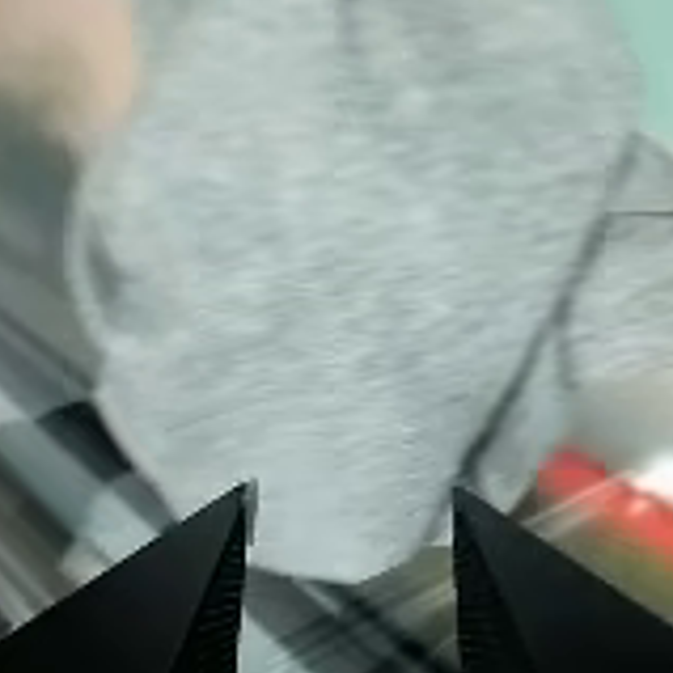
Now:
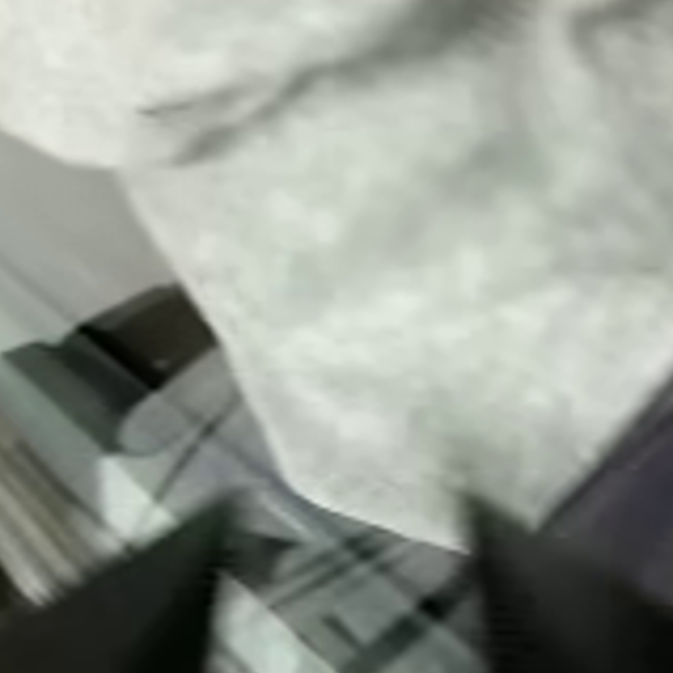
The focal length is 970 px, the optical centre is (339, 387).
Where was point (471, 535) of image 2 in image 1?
on the gripper
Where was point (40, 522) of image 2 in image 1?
[57, 585]
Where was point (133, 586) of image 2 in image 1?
on the gripper
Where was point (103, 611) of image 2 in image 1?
on the gripper
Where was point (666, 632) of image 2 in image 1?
on the gripper
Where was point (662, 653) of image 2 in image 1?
on the gripper
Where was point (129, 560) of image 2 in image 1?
on the gripper
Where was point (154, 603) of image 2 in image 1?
on the gripper
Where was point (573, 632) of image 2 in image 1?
on the gripper
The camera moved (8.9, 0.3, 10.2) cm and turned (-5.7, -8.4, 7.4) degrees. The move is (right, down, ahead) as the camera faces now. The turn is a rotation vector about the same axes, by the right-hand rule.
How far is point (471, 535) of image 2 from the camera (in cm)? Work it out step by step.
Match in image 1: it moves with the camera, so can't triangulate
Depth ≈ 15.3 cm
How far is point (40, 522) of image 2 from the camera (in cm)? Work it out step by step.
Match in image 1: (57, 585)
Lens distortion: small
Corrected for the turn = (57, 585) rotated by (5.7, 8.4, -7.4) degrees = (229, 506)
Parallax in x = 229 − 40 = 189 px
Pixels from centre = 229 − 339 = -110 px
Depth = (focal length × move right − pixels from centre × move ahead) / parallax = (970 × 8.9 − (-110) × 10.2) / 189 = (8633 − (-1122)) / 189 = 9755 / 189 = 51.6 cm
